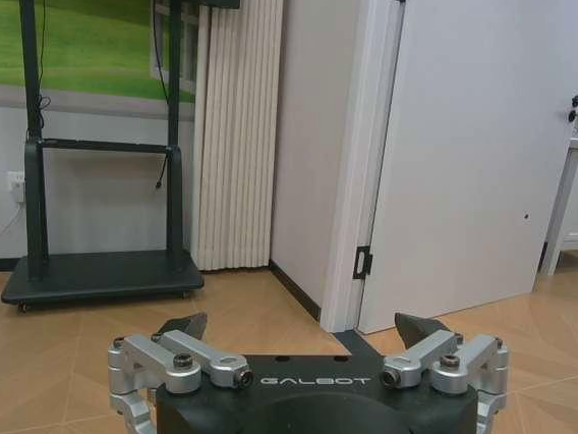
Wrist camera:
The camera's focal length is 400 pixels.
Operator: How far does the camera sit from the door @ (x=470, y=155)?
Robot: approximately 1.53 m
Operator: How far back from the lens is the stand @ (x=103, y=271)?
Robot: approximately 1.56 m
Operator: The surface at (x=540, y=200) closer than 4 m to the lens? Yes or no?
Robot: yes
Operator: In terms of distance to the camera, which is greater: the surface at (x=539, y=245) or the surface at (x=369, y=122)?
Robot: the surface at (x=539, y=245)
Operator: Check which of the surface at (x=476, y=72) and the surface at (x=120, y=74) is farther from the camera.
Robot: the surface at (x=120, y=74)
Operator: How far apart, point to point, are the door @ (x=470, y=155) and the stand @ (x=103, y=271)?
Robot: approximately 1.50 m
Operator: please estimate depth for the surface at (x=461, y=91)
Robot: approximately 1.42 m
